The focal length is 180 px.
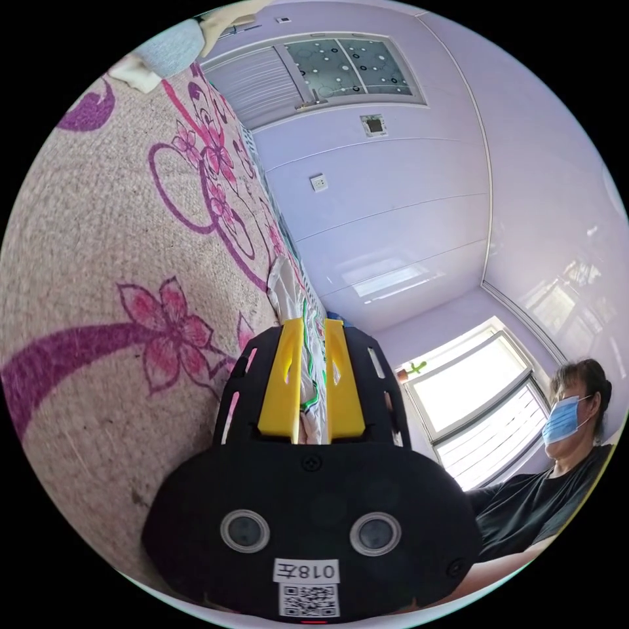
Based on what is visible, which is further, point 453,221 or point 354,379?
point 453,221

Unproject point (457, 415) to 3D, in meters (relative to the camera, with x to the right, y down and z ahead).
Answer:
(1.256, 0.850, 1.212)

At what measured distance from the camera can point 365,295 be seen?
171.7 centimetres

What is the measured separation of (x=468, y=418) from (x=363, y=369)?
6.186 ft

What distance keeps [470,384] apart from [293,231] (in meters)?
2.072

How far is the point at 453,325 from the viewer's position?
1.748m

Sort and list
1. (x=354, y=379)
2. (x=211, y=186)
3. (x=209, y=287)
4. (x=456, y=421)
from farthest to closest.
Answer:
(x=456, y=421), (x=211, y=186), (x=209, y=287), (x=354, y=379)

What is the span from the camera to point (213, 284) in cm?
12.0

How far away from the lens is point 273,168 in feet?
3.115

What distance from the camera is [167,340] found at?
6.2 centimetres

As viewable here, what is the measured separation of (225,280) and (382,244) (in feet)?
5.075

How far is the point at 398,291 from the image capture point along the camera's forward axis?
1754mm

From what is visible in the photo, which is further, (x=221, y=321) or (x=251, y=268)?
(x=251, y=268)

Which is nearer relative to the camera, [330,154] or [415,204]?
[330,154]

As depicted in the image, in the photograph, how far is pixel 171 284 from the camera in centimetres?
7.5

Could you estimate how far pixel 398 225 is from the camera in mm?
1329

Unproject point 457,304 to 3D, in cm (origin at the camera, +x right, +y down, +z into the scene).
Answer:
(175.2, -18.7, 189.4)

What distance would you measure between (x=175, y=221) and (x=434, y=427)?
6.158 ft

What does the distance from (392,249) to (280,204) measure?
990mm

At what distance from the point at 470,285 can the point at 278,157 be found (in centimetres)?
253.5

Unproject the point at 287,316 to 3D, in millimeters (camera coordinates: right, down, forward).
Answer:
(-47, -5, 293)

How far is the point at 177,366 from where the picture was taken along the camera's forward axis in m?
0.062

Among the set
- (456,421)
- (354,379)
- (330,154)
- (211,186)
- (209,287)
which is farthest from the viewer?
(456,421)
